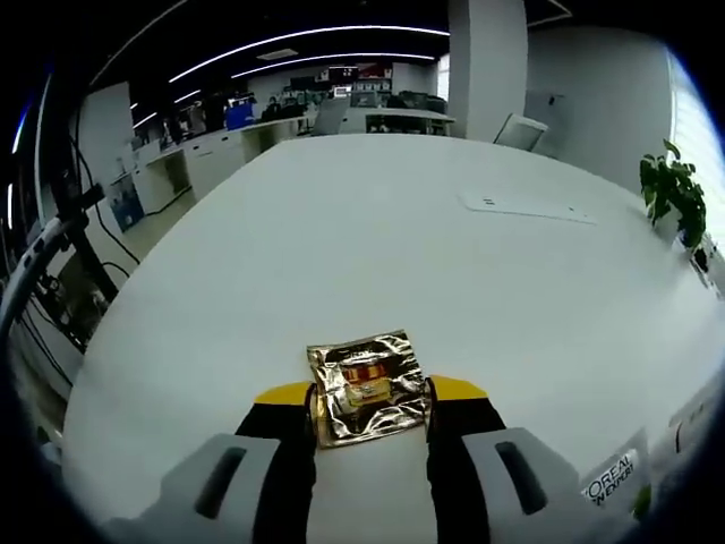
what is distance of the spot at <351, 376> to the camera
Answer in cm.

roughly 12.5 cm

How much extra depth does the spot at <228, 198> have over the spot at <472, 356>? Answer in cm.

roughly 21.2 cm

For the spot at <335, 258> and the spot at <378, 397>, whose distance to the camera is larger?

the spot at <335, 258>

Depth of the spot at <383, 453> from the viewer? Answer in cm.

roughly 9.6 cm

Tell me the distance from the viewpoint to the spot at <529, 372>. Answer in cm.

roughly 12.2 cm

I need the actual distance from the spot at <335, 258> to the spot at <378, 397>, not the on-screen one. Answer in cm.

roughly 13.0 cm

